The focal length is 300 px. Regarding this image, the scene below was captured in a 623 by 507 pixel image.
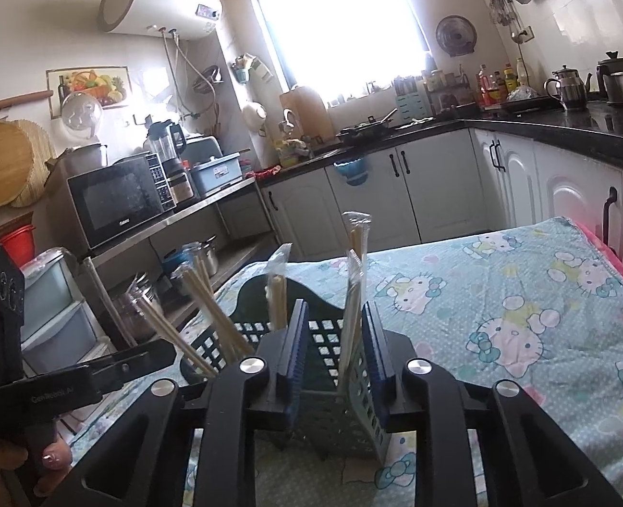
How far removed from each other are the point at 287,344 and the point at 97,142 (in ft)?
3.794

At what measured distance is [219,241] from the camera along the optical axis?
189.4cm

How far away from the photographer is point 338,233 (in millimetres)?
1754

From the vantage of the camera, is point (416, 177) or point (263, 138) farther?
point (263, 138)

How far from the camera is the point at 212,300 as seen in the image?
23.7 centimetres

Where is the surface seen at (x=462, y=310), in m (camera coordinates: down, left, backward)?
(0.076, -0.195, -0.344)

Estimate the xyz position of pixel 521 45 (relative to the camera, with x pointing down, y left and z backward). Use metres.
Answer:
(-1.231, -1.231, -1.085)

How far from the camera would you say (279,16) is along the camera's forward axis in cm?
183.9

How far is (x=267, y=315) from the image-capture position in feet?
0.879

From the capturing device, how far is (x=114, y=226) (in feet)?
2.926

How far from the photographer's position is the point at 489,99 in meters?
1.291

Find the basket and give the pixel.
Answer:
[331, 384]

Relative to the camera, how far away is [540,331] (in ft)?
0.800

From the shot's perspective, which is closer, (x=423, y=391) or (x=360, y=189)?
(x=423, y=391)

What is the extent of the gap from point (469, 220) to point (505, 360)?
143.5cm

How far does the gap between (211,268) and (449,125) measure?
4.581 ft

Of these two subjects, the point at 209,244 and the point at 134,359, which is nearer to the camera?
the point at 134,359

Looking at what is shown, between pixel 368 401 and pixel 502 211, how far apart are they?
124.6 centimetres
